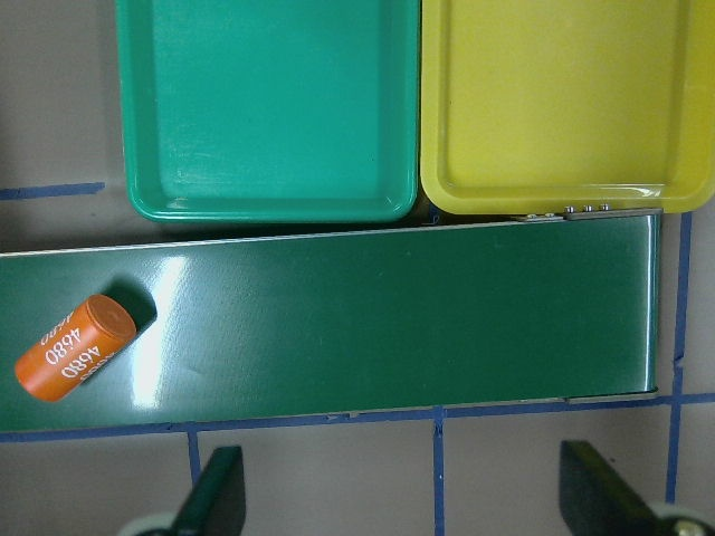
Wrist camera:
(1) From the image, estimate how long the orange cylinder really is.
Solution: I make the orange cylinder about 3.9 inches.
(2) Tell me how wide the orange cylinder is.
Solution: My estimate is 1.8 inches.
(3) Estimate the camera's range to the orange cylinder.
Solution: 15.7 inches from the camera.
